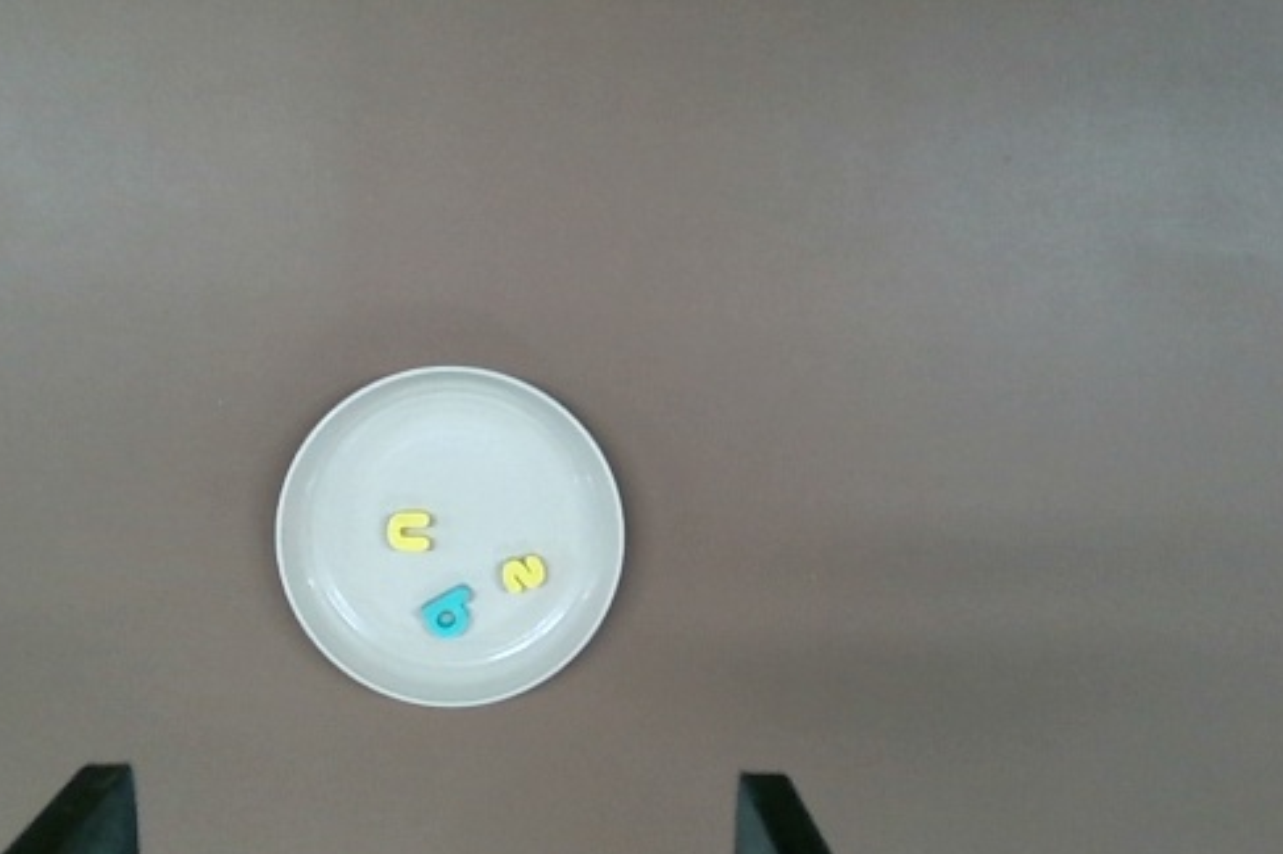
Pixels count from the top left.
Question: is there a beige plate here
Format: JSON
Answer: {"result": true}

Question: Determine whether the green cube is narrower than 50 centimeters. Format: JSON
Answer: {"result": null}

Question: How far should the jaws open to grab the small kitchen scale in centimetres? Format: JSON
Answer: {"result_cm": null}

